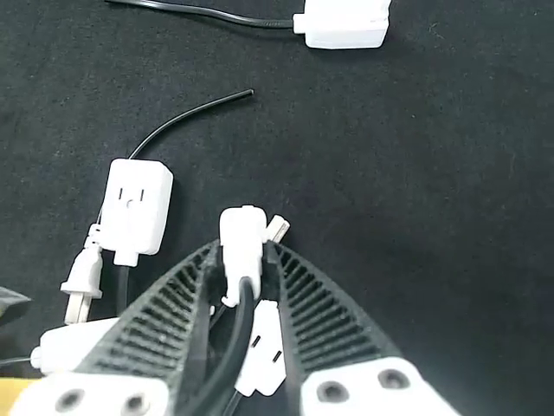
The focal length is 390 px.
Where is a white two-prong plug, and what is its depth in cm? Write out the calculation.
Location: (241, 238)
Opposite edges: (223, 257), (261, 255)
Span in pixels = √((261 − 223)² + (257 − 255)²) = 38 px
Actual span ≈ 1.3 cm
Distance from the camera = focal length × actual span ÷ span in pixels = 390 × 1.3 ÷ 38 = 13.3 cm
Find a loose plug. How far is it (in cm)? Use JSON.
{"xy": [77, 287], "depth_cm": 19.6}
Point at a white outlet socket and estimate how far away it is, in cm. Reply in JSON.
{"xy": [135, 206], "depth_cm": 20.6}
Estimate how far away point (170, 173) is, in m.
0.22
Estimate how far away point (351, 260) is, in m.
0.21
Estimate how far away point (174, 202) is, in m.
0.23
